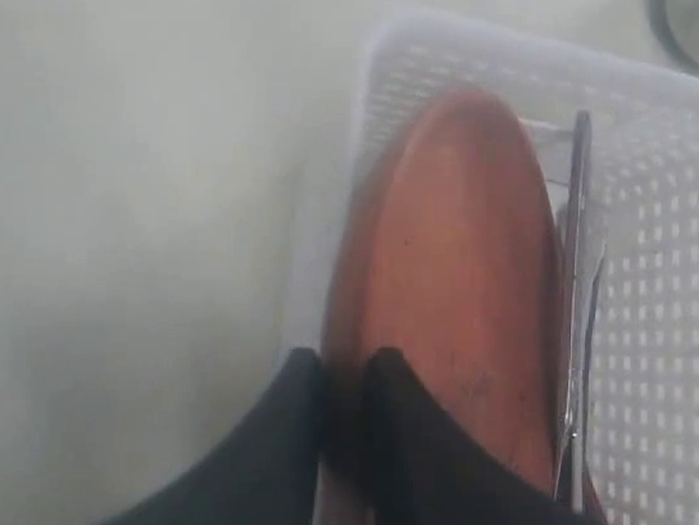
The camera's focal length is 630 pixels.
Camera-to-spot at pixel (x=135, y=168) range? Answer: 21.8 cm or so.
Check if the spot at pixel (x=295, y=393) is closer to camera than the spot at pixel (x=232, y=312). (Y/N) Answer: Y
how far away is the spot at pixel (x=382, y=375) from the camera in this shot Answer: It's roughly 10.4 cm from the lens.
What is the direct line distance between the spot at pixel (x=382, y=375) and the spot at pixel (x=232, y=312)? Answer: About 12.8 cm, straight-line.
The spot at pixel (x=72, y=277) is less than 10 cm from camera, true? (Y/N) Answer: N
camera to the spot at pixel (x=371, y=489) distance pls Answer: That's 11.0 cm.
